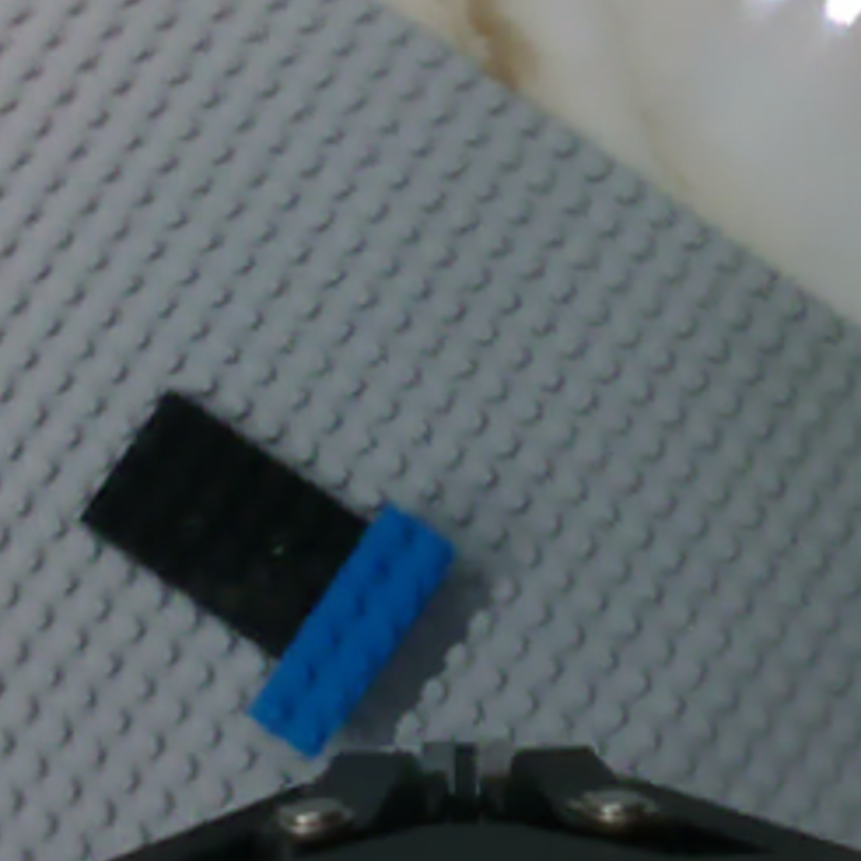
distance between the black brick @ (x=215, y=523) and the blue brick @ (x=355, y=628): 1.4 in
the blue brick @ (x=355, y=628) est. width: 0.7 in
the blue brick @ (x=355, y=628) maximum length: 1.9 in
the blue brick @ (x=355, y=628) depth value: 12.0 in
the black brick @ (x=215, y=523) camera range: 12.2 in
